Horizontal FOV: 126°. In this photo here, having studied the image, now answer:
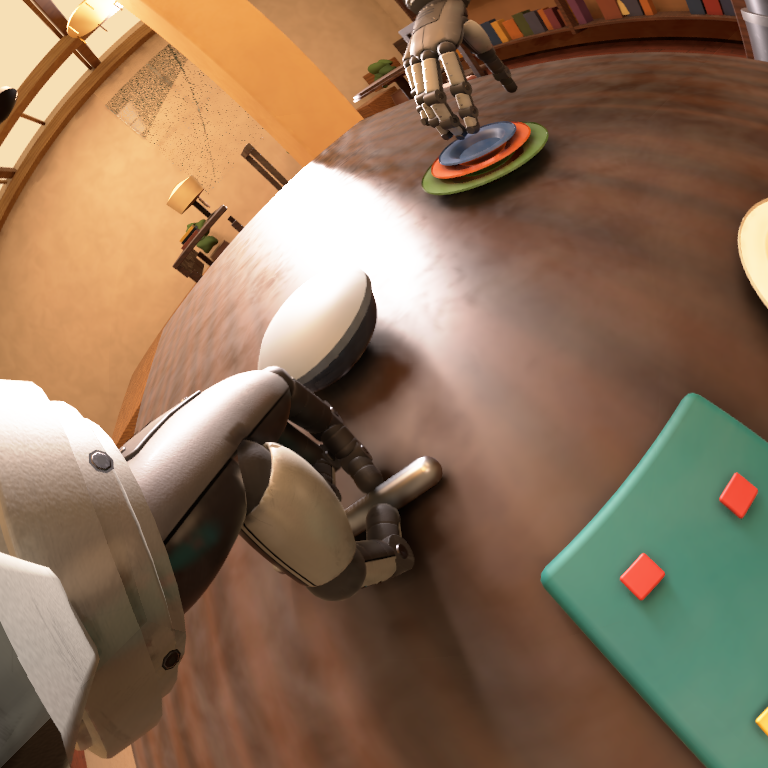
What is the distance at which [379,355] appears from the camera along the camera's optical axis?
20.3cm

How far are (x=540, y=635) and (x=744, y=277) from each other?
160mm

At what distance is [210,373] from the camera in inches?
15.39

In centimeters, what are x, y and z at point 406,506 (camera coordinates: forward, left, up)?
(14.0, -0.9, -5.1)

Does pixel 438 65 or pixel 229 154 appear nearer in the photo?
pixel 438 65

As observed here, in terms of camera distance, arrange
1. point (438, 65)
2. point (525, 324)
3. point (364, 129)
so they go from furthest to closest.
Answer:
point (364, 129) > point (438, 65) > point (525, 324)

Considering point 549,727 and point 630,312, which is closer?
point 549,727

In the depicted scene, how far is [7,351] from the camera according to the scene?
3619 millimetres

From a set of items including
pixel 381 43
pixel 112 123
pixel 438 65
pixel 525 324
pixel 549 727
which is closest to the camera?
pixel 549 727

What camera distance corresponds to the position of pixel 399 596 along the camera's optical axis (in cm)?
11.9

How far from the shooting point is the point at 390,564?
0.10 m

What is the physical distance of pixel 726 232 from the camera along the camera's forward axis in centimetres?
9.7

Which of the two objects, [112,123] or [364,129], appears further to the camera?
[112,123]

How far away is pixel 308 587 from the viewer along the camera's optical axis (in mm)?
83

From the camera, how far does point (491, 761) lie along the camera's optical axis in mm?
61

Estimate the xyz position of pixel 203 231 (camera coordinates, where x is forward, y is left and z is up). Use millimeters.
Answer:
(2356, 1438, 1215)

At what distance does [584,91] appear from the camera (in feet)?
0.77

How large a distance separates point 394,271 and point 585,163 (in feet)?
0.53

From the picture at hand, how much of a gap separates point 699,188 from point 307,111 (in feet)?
5.29

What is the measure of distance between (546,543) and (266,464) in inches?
3.55

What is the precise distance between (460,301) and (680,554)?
0.516ft

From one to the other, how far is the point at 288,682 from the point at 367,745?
0.172 feet

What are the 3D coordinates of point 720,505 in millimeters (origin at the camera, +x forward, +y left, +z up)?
(61, -93, -34)
